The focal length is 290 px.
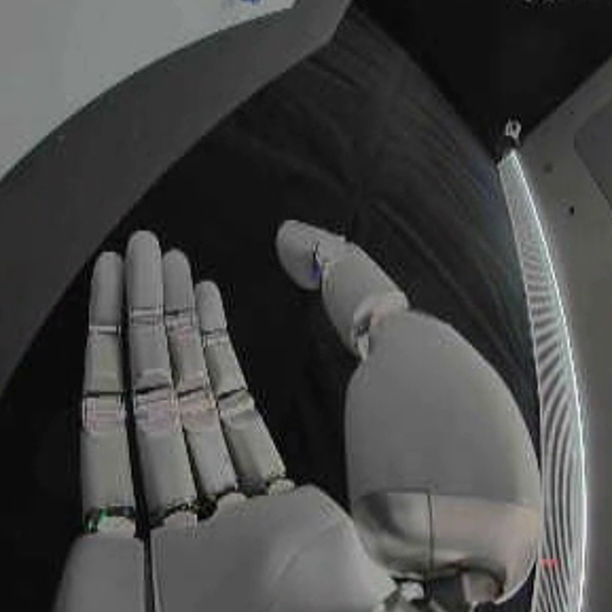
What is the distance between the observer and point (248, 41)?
0.280 m

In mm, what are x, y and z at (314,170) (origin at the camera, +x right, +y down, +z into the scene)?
(29, -354, 891)

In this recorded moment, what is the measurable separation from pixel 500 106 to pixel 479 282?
224.4 cm

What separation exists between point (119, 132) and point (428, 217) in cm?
123.8

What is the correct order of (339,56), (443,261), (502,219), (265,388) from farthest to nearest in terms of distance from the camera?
1. (502,219)
2. (339,56)
3. (443,261)
4. (265,388)

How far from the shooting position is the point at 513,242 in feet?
6.369

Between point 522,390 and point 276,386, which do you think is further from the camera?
point 522,390

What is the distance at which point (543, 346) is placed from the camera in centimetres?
139.1

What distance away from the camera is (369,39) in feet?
6.372

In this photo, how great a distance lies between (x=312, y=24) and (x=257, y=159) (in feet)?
1.232

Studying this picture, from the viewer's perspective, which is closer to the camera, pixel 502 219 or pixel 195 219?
pixel 195 219

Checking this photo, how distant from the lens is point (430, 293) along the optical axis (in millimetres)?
965

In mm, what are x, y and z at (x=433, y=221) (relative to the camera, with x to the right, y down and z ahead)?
(568, -307, 1190)

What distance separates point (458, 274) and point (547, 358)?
86.1 centimetres

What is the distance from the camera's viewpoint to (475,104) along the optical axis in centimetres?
240.8

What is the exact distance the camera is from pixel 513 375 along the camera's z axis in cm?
113.0

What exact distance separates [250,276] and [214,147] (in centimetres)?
33.6

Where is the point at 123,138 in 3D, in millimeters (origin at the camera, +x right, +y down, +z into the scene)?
(-143, -109, 185)

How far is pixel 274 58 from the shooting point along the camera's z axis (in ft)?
1.311

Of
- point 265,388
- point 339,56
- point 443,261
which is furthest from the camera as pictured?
point 339,56

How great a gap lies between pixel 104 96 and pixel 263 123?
80.9 centimetres

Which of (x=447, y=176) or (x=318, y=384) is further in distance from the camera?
(x=447, y=176)

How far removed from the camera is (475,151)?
2.288 meters
